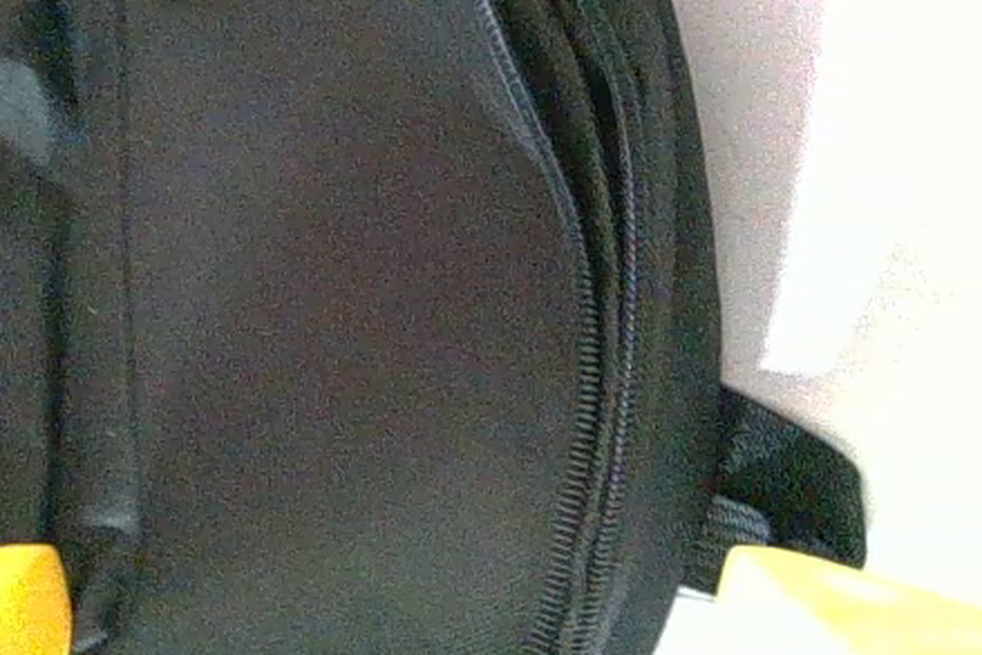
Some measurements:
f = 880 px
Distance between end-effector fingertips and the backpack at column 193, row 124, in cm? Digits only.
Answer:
17.7
